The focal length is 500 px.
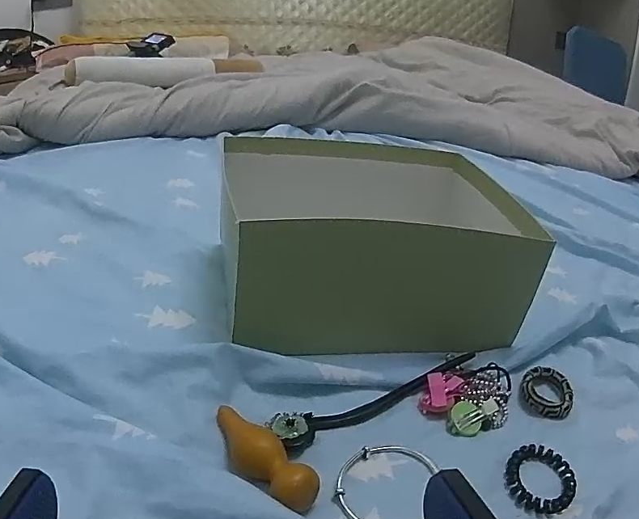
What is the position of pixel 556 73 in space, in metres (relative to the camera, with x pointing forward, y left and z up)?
(2.131, -1.177, 0.930)

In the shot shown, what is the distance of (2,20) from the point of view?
5.077ft

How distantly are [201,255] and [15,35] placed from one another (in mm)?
1768

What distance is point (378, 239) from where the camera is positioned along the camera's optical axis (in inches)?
13.03

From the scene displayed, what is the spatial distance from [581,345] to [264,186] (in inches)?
13.36

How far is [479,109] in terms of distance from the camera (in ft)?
3.15

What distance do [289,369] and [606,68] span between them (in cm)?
203.6

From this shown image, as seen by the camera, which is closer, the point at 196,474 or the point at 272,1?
the point at 196,474

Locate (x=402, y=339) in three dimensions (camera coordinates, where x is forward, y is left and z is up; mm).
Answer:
(375, -64, -59)

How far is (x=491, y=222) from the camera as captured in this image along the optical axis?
45.1 centimetres

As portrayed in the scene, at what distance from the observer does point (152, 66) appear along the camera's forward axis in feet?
3.14

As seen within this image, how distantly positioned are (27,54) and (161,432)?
5.578ft

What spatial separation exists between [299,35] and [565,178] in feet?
4.25

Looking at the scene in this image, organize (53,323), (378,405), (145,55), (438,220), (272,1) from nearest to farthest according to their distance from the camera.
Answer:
1. (378,405)
2. (53,323)
3. (438,220)
4. (145,55)
5. (272,1)

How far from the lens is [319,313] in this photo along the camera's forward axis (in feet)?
1.14

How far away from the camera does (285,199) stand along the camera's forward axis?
1.611ft

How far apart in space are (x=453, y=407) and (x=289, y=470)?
0.13 m

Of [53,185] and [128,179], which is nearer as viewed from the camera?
[53,185]

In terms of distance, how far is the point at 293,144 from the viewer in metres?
0.46

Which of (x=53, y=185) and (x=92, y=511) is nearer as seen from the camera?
(x=92, y=511)

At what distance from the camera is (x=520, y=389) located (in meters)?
0.36

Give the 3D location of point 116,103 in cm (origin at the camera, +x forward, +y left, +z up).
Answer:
(78.8, 33.7, 28.1)

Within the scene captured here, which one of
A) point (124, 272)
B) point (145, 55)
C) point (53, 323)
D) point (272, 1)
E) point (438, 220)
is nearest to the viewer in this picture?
point (53, 323)
